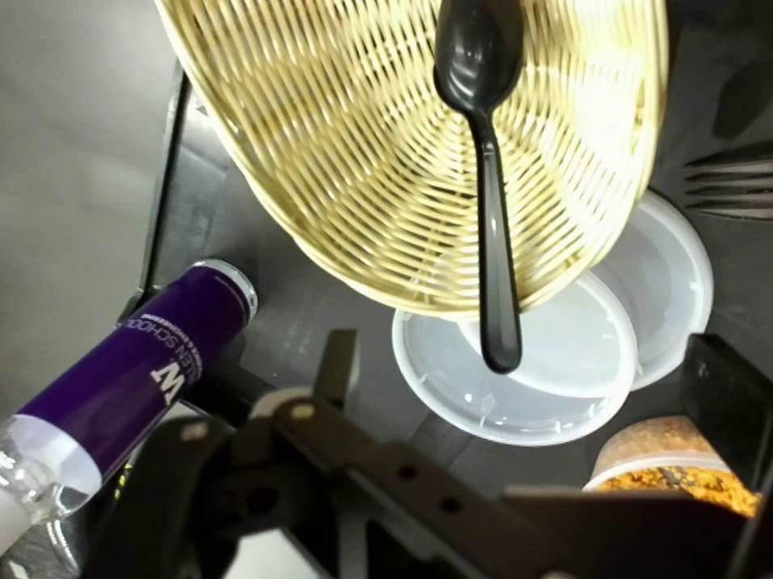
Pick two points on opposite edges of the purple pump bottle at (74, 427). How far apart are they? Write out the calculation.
Actual size ≈ 4.7 cm
Edge pixels: (44, 391), (114, 474)
Size in pixels = √((114 - 44)² + (474 - 391)²) = 109 px
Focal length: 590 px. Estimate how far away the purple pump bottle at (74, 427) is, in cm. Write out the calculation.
Depth = focal length × actual size / size in pixels = 590 × 4.7 / 109 = 25.4 cm
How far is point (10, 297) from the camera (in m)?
1.864
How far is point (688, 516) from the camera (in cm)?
9.0
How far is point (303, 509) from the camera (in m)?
0.115
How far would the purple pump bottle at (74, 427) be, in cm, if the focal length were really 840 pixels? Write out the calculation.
Depth = focal length × actual size / size in pixels = 840 × 4.7 / 109 = 36.2 cm
